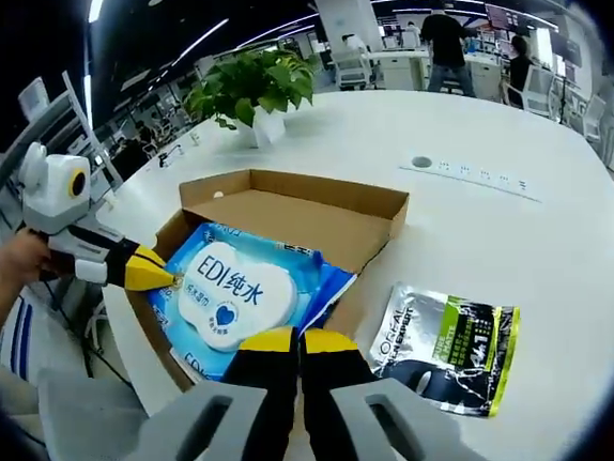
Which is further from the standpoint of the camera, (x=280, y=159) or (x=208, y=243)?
(x=280, y=159)

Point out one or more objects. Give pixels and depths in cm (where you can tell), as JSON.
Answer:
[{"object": "table", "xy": [511, 232]}, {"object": "white pot", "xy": [267, 128], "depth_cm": 60.2}, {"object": "wet wipes pack", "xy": [244, 291], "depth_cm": 14.6}]

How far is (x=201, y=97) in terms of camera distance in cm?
49.9

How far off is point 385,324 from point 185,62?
7157mm

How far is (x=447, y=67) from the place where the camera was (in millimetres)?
1601

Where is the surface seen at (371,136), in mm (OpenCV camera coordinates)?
(158, -226, 495)

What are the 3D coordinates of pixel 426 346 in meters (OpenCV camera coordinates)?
(0.116, 0.111, 0.175)

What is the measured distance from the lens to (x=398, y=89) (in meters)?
2.346

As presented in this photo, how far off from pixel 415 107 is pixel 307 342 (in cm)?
74.8

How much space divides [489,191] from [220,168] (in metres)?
0.664

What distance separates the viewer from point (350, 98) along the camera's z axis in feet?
2.579

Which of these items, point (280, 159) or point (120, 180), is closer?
point (280, 159)

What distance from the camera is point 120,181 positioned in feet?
4.932

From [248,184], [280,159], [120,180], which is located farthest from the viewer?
[120,180]

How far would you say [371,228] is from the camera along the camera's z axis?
0.254m

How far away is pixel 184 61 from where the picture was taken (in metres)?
4.249

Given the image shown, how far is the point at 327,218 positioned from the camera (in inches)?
11.02

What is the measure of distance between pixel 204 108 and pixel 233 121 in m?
0.101
